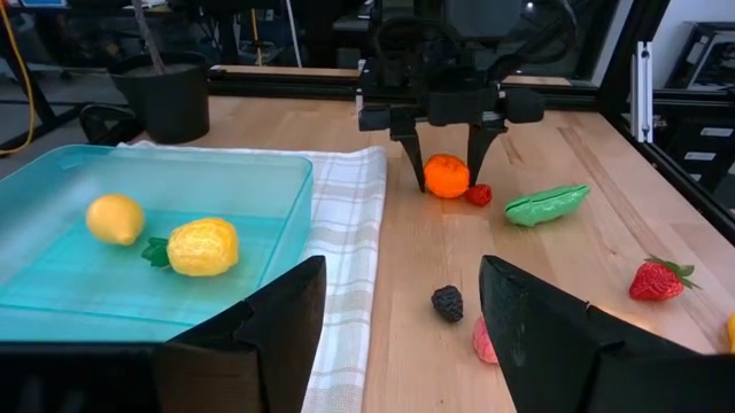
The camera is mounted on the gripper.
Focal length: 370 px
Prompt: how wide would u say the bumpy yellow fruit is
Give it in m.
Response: About 0.052 metres.

